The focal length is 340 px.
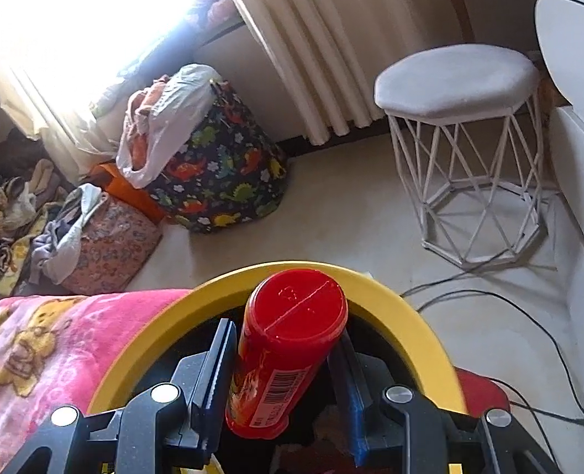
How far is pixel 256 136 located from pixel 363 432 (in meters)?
1.262

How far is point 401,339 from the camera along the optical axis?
17.1 centimetres

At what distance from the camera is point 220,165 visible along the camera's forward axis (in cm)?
113.5

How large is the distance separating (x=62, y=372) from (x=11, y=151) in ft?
6.091

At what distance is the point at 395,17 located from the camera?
0.892m

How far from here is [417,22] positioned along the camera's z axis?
0.882m

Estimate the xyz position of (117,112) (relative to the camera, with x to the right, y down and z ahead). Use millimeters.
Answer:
(-915, -664, 1536)

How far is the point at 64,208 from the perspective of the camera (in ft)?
4.652

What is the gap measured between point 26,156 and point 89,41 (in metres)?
0.747

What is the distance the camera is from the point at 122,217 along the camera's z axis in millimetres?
1459

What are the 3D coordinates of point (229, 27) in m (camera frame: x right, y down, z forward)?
(-0.241, -0.835, 1.145)

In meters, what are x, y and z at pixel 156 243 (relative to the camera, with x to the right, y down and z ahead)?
(-0.663, 0.027, 1.574)

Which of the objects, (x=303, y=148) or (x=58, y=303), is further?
(x=303, y=148)

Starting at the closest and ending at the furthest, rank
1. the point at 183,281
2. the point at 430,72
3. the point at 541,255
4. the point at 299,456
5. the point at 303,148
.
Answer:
the point at 299,456 → the point at 430,72 → the point at 541,255 → the point at 183,281 → the point at 303,148

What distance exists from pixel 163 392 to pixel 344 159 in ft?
4.350

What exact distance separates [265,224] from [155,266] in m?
0.566

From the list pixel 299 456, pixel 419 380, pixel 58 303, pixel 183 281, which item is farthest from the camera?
pixel 183 281

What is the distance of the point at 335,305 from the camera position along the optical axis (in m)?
0.095

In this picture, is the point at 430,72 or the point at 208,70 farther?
the point at 208,70

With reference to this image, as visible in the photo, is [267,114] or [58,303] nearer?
[58,303]

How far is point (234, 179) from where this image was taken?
1180mm

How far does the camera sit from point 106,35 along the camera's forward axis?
138.4 centimetres

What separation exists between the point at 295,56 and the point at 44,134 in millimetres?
1517
